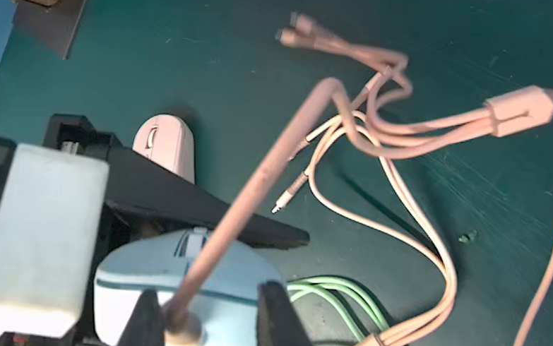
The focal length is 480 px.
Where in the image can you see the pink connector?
(181, 323)

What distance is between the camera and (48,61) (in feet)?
1.795

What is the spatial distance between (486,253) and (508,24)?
0.426 feet

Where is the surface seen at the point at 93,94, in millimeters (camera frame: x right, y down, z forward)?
(-203, -81, 500)

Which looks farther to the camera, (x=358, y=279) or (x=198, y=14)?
(x=198, y=14)

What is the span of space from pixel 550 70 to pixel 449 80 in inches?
2.11

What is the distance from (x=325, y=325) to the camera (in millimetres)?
370

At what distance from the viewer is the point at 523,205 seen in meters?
0.312

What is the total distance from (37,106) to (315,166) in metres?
0.377

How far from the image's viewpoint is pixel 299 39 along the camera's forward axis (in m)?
0.378

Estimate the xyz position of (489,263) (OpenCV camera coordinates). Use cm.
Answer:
(12.1, 4.3, 32.2)

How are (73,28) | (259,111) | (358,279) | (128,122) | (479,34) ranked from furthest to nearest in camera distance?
1. (73,28)
2. (128,122)
3. (259,111)
4. (358,279)
5. (479,34)

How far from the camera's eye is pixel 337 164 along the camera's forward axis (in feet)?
1.196

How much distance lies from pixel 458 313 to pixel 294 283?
10.7 centimetres

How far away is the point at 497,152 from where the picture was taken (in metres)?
0.317

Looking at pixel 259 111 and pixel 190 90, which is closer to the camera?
pixel 259 111

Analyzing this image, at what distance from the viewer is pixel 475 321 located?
32.6 centimetres

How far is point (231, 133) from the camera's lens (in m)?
0.410
